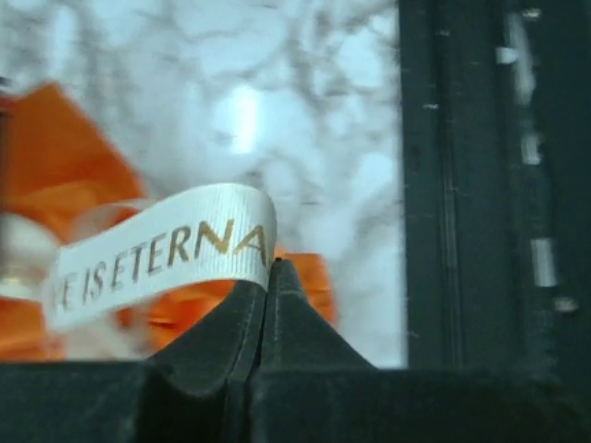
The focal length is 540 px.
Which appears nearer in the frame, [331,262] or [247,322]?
[247,322]

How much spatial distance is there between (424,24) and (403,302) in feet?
0.77

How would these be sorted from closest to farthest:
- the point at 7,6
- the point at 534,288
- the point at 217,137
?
the point at 534,288 → the point at 217,137 → the point at 7,6

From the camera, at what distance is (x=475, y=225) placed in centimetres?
40.3

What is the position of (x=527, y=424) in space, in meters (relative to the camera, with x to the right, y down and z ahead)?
(0.014, 0.012, 0.032)

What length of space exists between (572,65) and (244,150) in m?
0.27

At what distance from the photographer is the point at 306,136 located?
42.8 cm

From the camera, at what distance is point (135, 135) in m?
0.43

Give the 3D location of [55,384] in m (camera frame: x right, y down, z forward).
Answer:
(-0.015, 0.010, 0.034)

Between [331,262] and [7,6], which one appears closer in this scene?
[331,262]

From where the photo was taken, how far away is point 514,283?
0.39m

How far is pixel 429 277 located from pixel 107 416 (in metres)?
0.38

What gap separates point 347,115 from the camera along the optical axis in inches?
16.95

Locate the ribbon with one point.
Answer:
(162, 255)

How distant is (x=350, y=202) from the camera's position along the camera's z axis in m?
0.41

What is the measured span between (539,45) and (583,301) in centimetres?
20.8

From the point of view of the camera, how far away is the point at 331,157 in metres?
0.42

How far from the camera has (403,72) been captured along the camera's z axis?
43.9 centimetres
